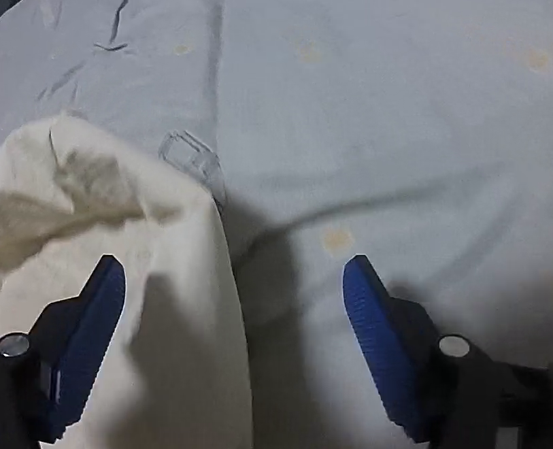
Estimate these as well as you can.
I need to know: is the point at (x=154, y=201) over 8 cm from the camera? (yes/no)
yes

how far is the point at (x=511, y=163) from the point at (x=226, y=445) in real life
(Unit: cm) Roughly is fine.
approx. 15 cm

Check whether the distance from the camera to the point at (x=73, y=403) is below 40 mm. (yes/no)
no

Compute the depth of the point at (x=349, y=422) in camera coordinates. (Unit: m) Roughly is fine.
approx. 0.15 m

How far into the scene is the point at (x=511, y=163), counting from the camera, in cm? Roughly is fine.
approx. 14 cm

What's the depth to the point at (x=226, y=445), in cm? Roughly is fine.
approx. 13 cm

